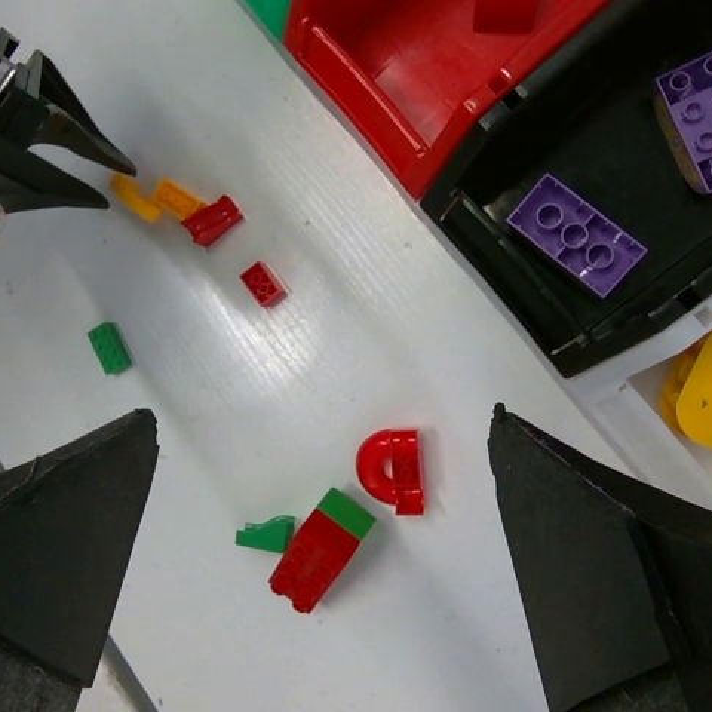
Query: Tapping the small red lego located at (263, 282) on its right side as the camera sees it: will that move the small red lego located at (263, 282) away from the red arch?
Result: yes
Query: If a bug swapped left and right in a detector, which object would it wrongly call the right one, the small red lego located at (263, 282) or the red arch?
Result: the small red lego
